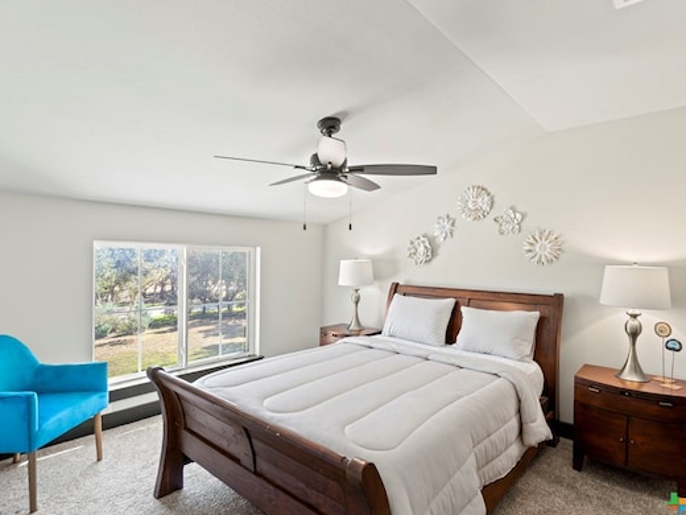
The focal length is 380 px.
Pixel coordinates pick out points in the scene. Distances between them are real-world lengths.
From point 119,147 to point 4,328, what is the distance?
5.52 feet

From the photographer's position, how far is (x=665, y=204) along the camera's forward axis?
9.15 ft

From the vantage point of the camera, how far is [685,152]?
2.70 meters

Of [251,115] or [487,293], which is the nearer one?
[251,115]

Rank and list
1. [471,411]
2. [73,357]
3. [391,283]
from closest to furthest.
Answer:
[471,411]
[73,357]
[391,283]

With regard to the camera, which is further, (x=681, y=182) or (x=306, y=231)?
(x=306, y=231)

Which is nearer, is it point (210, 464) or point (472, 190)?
point (210, 464)

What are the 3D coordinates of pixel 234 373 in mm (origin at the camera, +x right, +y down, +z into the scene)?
(-733, 781, 2654)

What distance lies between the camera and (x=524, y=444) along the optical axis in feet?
8.10

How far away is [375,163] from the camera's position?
132 inches

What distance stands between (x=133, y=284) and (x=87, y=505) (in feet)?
6.39

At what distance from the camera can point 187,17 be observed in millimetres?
1706

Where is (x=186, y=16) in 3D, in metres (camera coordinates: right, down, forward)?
(-0.69, -1.06, 1.70)

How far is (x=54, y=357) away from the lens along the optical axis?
3.24m

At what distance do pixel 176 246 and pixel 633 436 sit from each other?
4145 millimetres

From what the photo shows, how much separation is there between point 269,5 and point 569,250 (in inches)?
116

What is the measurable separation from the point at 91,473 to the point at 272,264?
2672 mm

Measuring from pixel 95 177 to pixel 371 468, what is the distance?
9.39 ft

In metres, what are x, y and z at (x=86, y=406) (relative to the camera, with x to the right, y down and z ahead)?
(-1.77, 1.02, 2.75)

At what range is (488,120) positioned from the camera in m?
2.99

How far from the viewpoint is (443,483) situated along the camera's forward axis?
172 cm

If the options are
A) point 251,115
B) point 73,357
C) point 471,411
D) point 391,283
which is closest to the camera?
point 471,411

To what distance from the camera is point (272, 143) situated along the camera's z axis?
285cm
